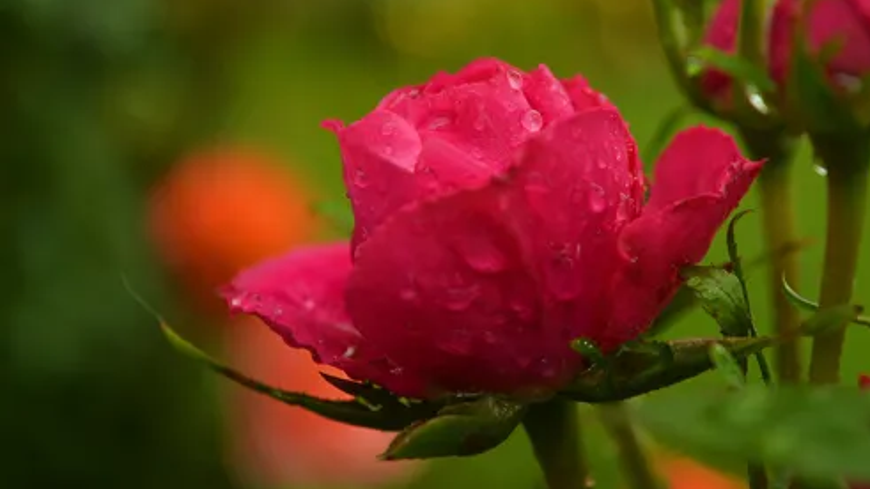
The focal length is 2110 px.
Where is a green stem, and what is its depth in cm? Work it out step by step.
Position in the image: (780, 240)
Opposite edges: (771, 133), (791, 381)
Apparent span = √((791 − 771)² + (381 − 133)²) = 249 px
Actual span ≈ 3.1 cm
Distance = focal length × actual span ÷ apparent span = 2110 × 3.1 ÷ 249 = 26.3 cm
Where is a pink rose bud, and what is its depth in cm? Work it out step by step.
Position in the image: (497, 234)
Opposite edges: (236, 309), (757, 165)
Apparent span = √((757 − 236)² + (309 − 165)²) = 541 px
Actual span ≈ 5.7 cm
Distance = focal length × actual span ÷ apparent span = 2110 × 5.7 ÷ 541 = 22.2 cm
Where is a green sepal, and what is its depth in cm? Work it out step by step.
Position in the image: (683, 358)
Opposite edges: (559, 394), (860, 309)
Apparent span = √((860 − 559)² + (394 − 309)²) = 313 px
Actual span ≈ 3.3 cm
Distance = focal length × actual span ÷ apparent span = 2110 × 3.3 ÷ 313 = 22.2 cm
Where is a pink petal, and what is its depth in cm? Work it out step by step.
Position in the image: (504, 263)
Opposite edges: (390, 355), (635, 156)
Apparent span = √((635 − 390)² + (355 − 156)²) = 316 px
Actual span ≈ 3.3 cm
Distance = focal length × actual span ÷ apparent span = 2110 × 3.3 ÷ 316 = 22.0 cm
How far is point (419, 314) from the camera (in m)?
0.219
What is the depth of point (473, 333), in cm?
22.0
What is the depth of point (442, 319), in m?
0.219
